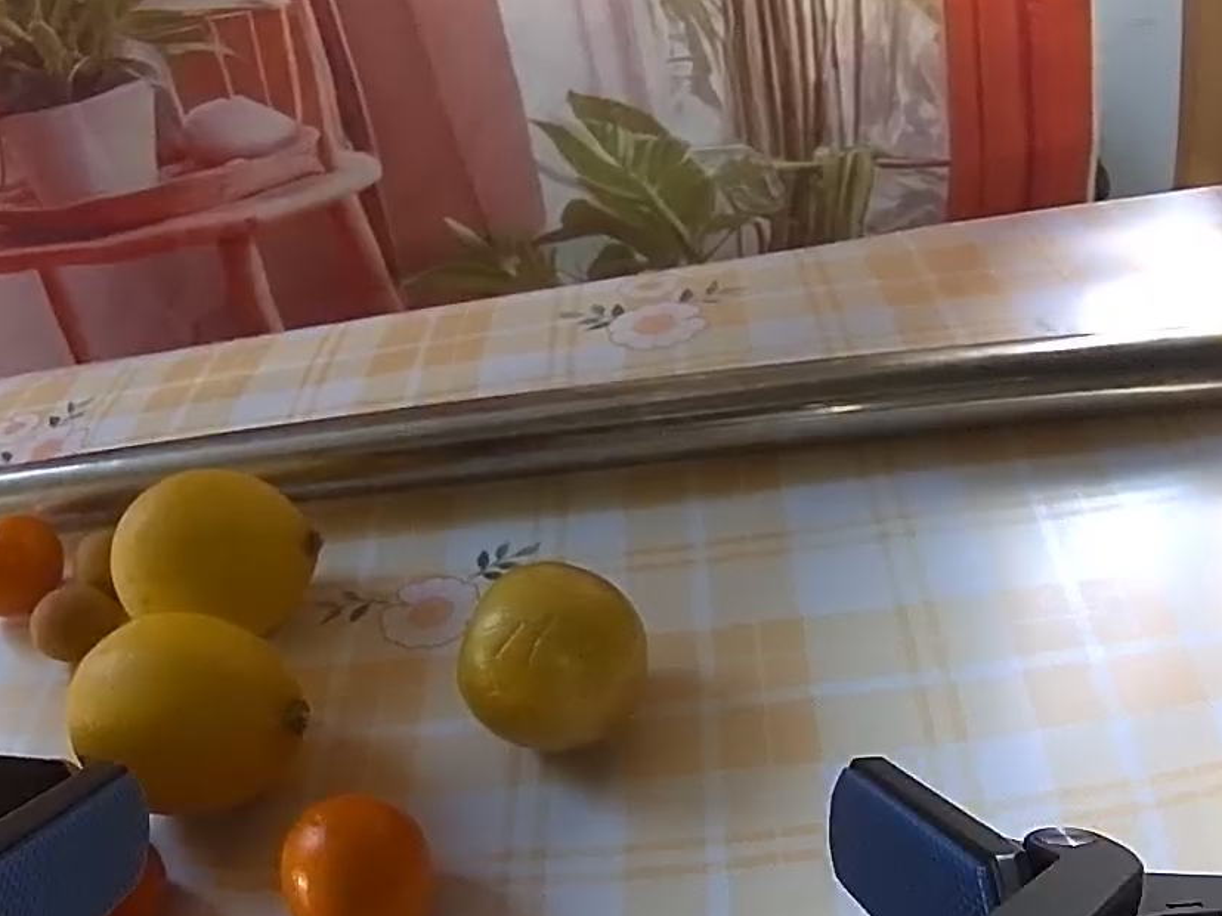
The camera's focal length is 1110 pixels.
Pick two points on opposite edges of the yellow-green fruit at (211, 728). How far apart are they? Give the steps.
True span ≈ 5.9 cm
Edges: (94, 646), (278, 775)
Span in pixels = √((278 − 94)² + (775 − 646)²) = 225 px
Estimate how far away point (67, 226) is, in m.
0.816
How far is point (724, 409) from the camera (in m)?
0.342
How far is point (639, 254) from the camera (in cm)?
76.9
